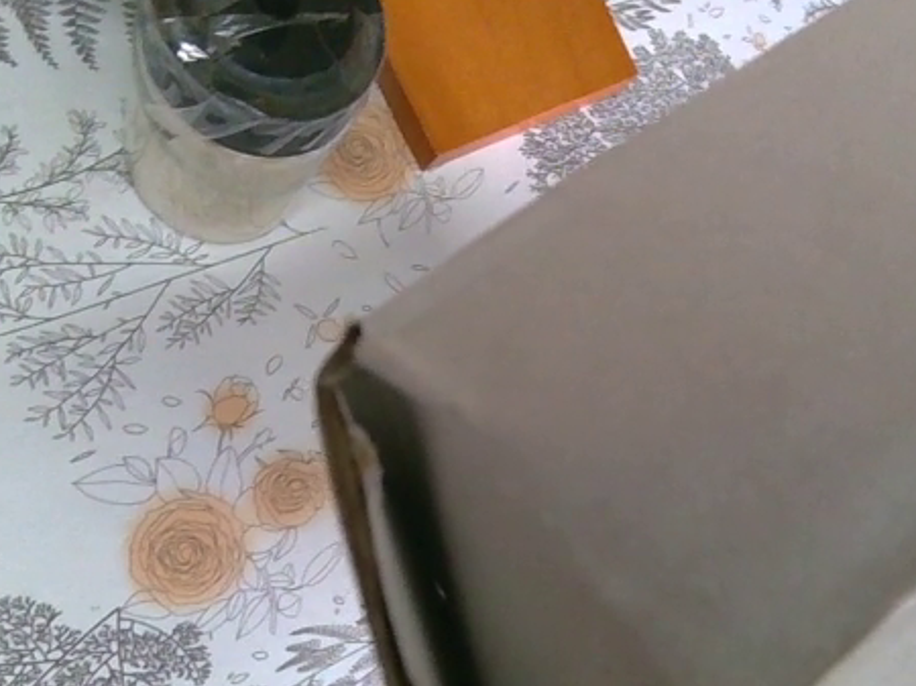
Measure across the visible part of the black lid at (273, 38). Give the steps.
Real size ~ 6.1 cm
Opposite edges: (145, 38), (383, 38)
Size in pixels = 383 - 145 = 238 px
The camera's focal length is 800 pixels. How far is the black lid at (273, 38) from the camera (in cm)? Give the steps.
Depth = focal length * real size / size in pixels = 800 * 6.1 / 238 = 20.5 cm
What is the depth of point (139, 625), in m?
0.275
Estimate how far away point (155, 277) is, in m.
0.288
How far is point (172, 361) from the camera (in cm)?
28.7
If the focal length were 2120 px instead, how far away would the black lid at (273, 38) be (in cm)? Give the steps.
Depth = focal length * real size / size in pixels = 2120 * 6.1 / 238 = 54.3 cm
